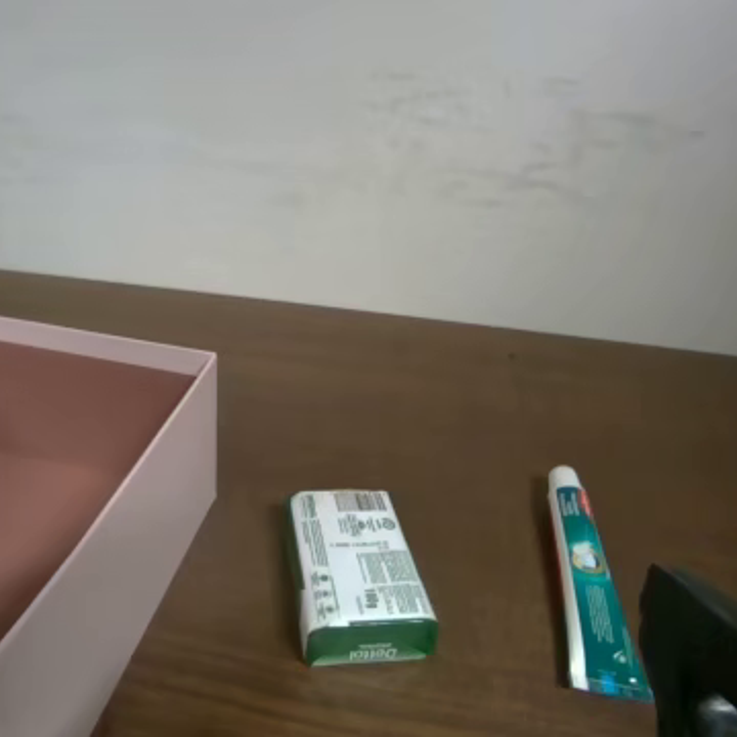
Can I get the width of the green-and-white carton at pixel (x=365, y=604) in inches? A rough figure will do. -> 2 inches
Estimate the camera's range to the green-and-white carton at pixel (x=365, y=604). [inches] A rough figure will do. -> 11 inches
